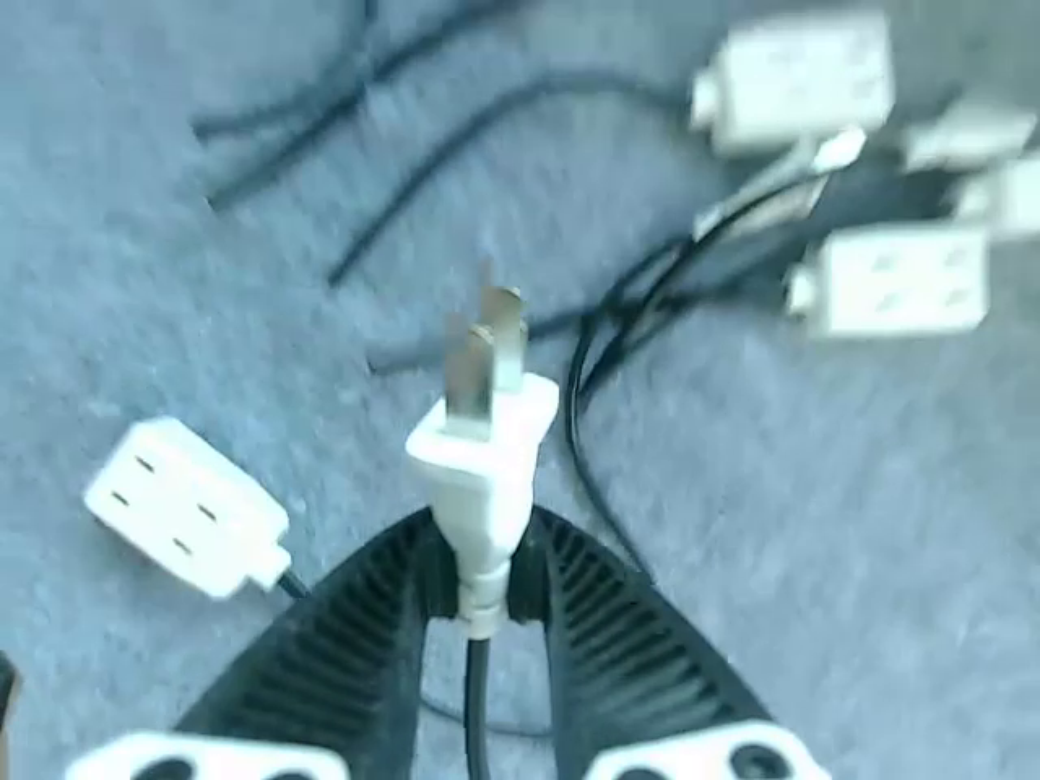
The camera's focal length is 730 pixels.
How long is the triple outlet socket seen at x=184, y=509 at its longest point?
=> 5.8 centimetres
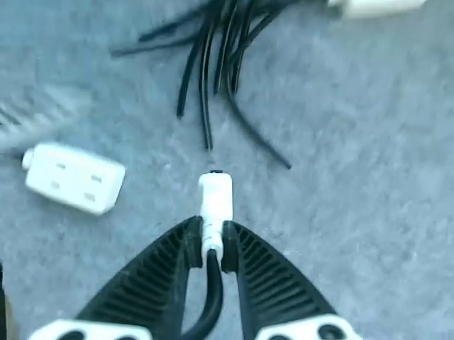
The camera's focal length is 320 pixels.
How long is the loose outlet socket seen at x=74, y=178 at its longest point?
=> 5.7 centimetres
